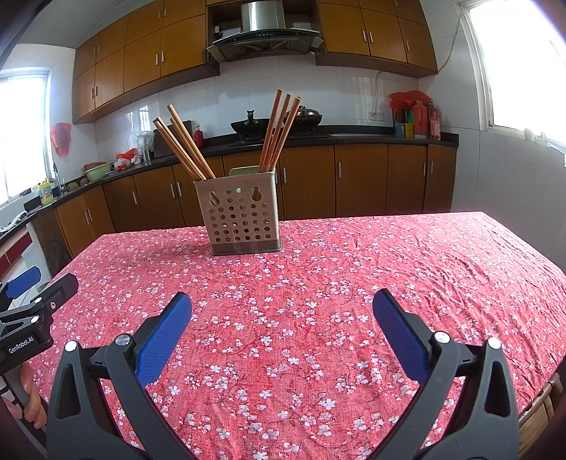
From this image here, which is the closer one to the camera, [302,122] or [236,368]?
[236,368]

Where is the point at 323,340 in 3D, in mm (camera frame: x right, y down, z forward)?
(44, 120, 213)

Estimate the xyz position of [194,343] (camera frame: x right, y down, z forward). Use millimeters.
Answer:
(-102, 132, 215)

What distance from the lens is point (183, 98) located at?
165.9cm

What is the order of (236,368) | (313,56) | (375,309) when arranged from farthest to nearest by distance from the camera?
(313,56)
(236,368)
(375,309)

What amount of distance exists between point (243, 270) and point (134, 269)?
236mm

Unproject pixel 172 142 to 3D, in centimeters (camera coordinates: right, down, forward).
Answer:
(-16.9, -13.5, 28.6)

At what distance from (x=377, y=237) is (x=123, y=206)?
1.891 metres

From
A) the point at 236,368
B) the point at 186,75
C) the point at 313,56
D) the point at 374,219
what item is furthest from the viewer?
the point at 313,56

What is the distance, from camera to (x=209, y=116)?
1755 mm

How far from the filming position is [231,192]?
0.341 m

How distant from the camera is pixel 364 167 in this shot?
57.14 inches

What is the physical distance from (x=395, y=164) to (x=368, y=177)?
256mm

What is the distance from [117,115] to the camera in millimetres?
1636

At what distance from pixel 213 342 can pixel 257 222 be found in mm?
213

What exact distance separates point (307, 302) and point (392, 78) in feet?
7.785

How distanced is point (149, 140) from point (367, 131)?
6.938ft

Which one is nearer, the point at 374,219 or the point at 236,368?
the point at 236,368

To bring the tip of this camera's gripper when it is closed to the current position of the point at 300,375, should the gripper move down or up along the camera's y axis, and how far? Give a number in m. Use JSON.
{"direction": "down", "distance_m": 0.104}

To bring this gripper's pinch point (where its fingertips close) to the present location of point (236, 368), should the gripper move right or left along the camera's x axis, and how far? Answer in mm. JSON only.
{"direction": "left", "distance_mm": 49}

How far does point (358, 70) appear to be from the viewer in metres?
1.600

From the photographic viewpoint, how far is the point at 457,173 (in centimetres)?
142.9

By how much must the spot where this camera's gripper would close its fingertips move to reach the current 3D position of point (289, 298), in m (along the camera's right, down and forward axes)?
(0.008, 0.054, 0.152)

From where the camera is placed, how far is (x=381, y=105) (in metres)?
1.742

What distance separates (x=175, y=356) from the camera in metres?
0.195

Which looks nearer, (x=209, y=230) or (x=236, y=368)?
(x=236, y=368)

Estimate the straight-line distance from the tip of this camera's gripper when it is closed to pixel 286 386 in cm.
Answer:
11.6
